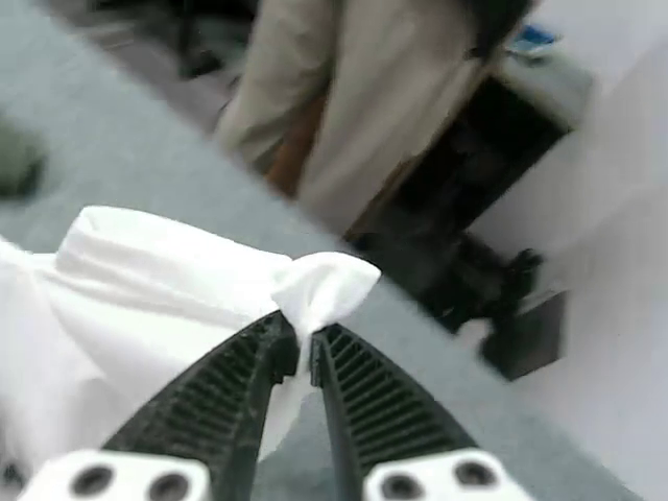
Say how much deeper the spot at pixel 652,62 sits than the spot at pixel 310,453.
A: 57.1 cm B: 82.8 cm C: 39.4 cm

B

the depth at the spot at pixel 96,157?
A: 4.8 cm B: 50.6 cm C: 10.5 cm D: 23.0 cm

B

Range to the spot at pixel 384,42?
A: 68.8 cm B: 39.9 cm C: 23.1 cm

A

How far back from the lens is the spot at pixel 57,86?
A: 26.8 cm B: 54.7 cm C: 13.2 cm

B

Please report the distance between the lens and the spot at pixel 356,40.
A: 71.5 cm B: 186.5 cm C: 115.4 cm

A

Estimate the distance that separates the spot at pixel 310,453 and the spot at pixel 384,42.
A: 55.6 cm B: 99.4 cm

A

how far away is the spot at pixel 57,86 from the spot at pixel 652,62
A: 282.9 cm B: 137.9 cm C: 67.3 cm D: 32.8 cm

B

